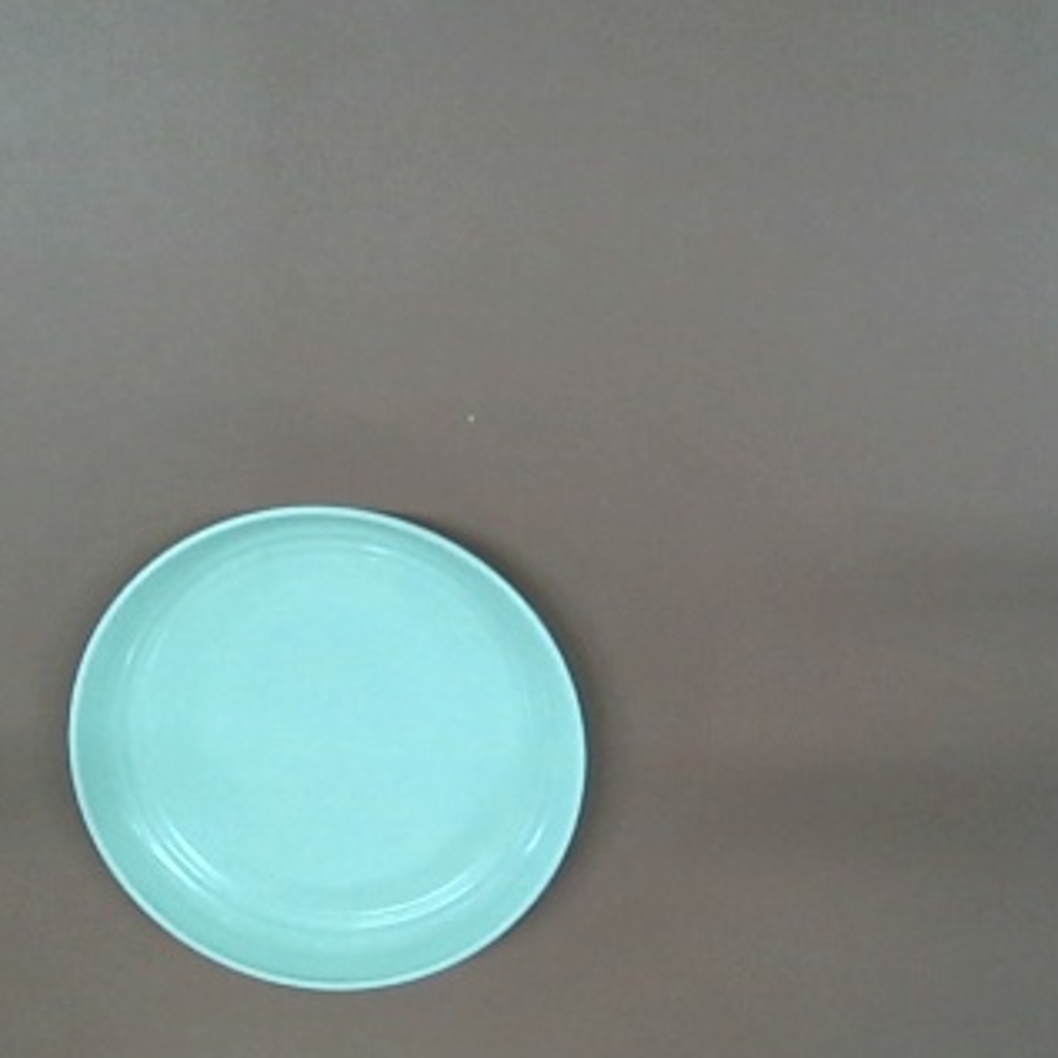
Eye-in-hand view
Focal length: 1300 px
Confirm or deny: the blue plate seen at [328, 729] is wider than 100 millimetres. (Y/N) Y
